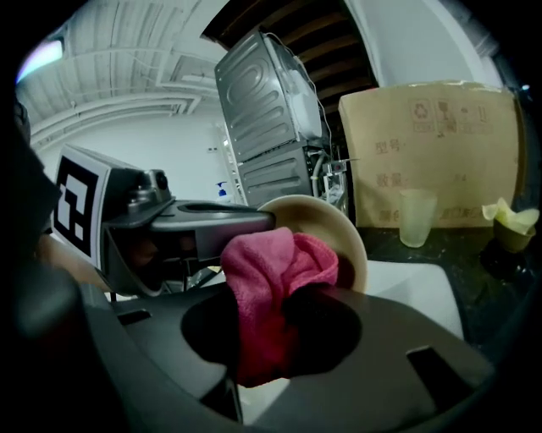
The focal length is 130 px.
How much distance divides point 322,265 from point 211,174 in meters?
2.419

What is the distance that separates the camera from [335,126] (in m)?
1.595

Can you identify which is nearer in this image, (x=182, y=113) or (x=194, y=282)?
(x=194, y=282)

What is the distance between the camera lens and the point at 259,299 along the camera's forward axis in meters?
0.072

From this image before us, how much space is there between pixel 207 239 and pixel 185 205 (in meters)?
0.055

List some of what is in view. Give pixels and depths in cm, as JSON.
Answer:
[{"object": "cloth", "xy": [269, 273], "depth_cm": 7.9}]

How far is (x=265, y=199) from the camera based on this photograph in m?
0.809

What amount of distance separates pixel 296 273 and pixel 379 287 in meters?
0.174

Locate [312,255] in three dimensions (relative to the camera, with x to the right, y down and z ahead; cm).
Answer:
(3.2, 3.3, 9.4)

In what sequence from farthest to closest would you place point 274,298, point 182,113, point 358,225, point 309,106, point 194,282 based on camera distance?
point 182,113, point 309,106, point 358,225, point 194,282, point 274,298

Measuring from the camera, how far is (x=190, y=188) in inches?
72.87

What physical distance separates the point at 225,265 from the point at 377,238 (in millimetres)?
307

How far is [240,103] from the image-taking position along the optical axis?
61.8 centimetres

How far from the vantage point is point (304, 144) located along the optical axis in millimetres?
532

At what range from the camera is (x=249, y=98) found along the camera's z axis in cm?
57.2

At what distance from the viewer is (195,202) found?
0.127 meters

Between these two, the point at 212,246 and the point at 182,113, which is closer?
the point at 212,246

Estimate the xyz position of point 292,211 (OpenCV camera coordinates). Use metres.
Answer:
(0.020, -0.003, 0.121)
